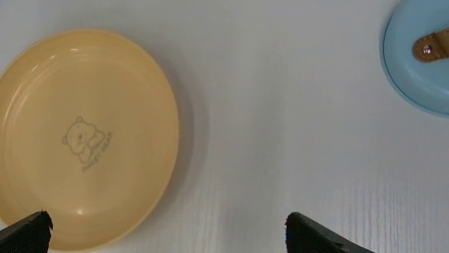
[request] The plate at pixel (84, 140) sits on which side of the fingers, left or right? Tell me briefly.
[reply] Easy: left.
[request] Please report the distance between the lens and the lid. Use mm. Roughly is fine. Tell me briefly.
[reply] Roughly 262 mm.
[request] Say whether the lid is left of the gripper. Write 1 for yes and 0 for no.
[reply] 0
[request] Approach-axis distance from fingertips to the plate, please. Use mm. Roughly is fine. Tell me briefly.
[reply] Close to 169 mm.
